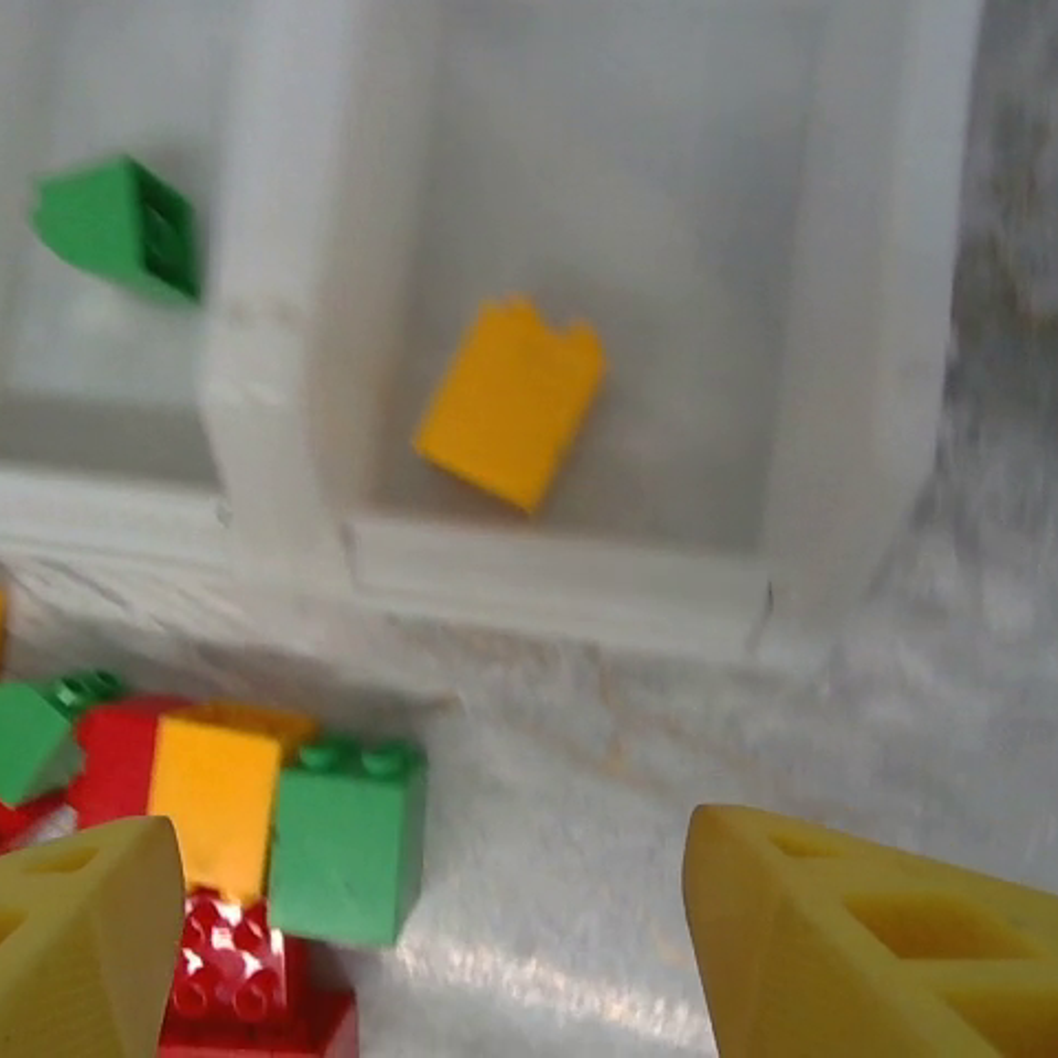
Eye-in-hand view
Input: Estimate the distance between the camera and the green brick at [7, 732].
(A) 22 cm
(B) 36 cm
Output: A
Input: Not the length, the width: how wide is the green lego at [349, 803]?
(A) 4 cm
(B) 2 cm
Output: A
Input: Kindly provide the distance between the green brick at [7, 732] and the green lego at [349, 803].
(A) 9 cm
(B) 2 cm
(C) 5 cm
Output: A
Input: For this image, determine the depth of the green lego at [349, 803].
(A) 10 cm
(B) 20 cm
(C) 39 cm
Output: B
